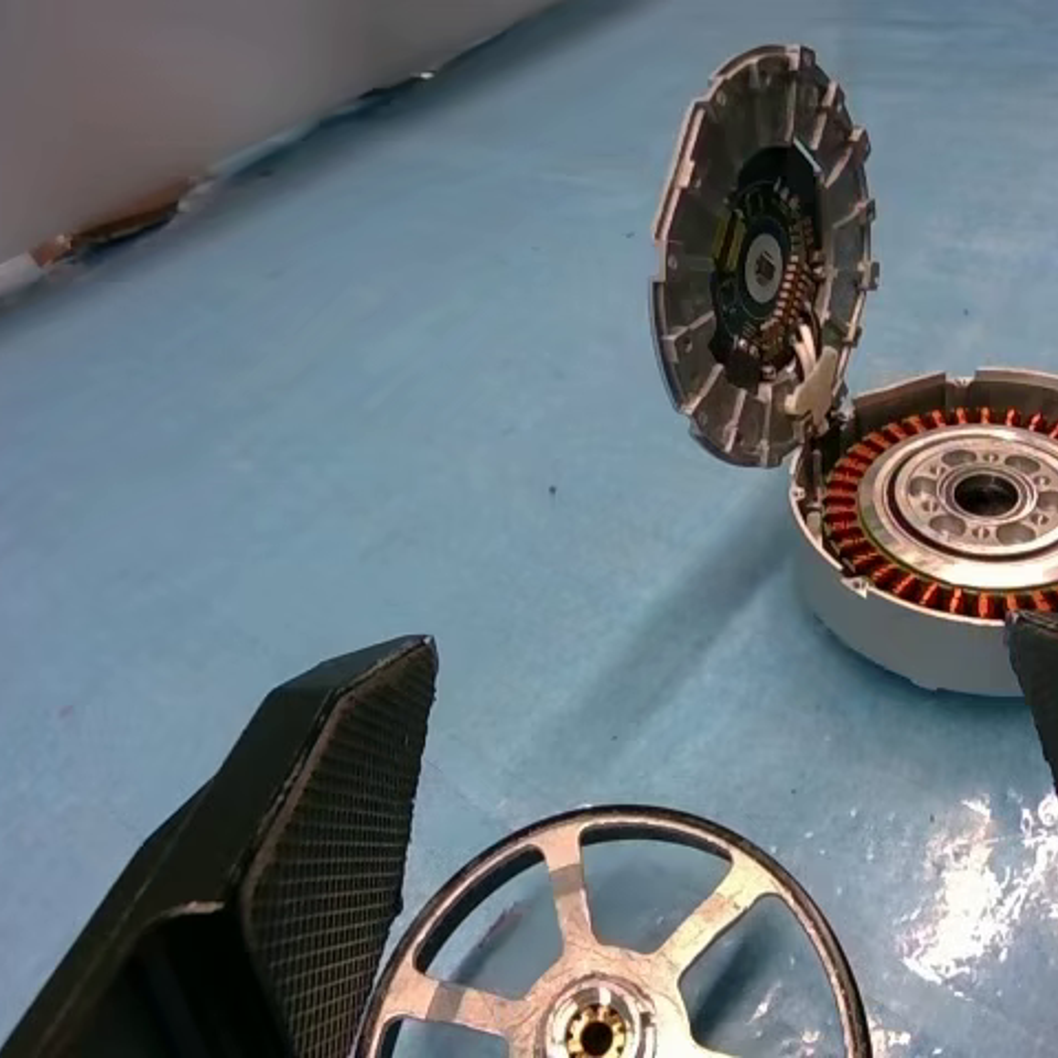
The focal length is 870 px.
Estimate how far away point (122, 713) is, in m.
0.237
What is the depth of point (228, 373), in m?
0.365
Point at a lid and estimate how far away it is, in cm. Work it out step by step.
Position in the image: (765, 270)
Endpoints: (764, 47), (764, 466)
Span in pixels = 466 − 47 = 419 px
Physical span ≈ 9.1 cm
Depth = focal length × physical span / span in pixels = 870 × 9.1 / 419 = 18.9 cm
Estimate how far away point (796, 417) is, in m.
0.223
